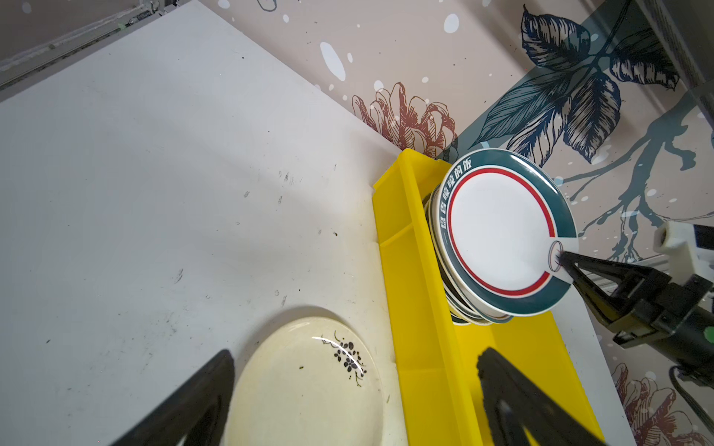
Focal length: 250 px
**Question:** the surface at x=333, y=196 vs the yellow plastic bin @ x=409, y=270, which is further away
**Answer:** the surface at x=333, y=196

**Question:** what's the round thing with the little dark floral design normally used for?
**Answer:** it's normally used for serving food.

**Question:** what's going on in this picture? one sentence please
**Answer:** a black gripper on the right is at the edge of a teal-and-red rimmed plate in a yellow bin, with a cream floral plate lying on the white table nearby.

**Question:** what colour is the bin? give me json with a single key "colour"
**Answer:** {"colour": "yellow"}

